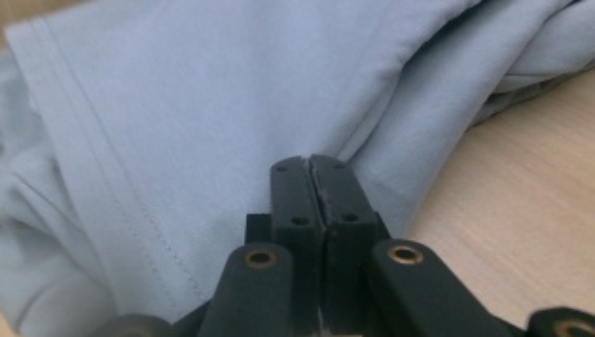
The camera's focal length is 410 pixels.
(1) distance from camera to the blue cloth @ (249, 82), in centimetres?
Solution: The camera is 14.0 centimetres from the blue cloth @ (249, 82).
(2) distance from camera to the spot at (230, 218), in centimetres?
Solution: The camera is 9.3 centimetres from the spot at (230, 218).
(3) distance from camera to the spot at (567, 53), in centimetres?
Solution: The camera is 12.3 centimetres from the spot at (567, 53).
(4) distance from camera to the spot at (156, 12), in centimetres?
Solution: The camera is 17.6 centimetres from the spot at (156, 12).
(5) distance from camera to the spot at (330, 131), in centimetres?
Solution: The camera is 10.3 centimetres from the spot at (330, 131).
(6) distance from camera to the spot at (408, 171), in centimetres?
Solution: The camera is 9.7 centimetres from the spot at (408, 171).
